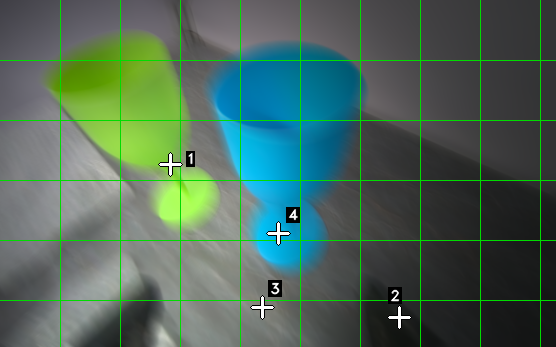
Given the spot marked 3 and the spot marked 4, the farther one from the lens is the spot marked 4.
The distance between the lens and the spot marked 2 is 0.08 meters.
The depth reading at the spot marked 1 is 0.22 meters.
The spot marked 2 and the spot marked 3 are 0.16 meters apart.
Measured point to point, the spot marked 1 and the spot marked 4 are 0.13 meters apart.
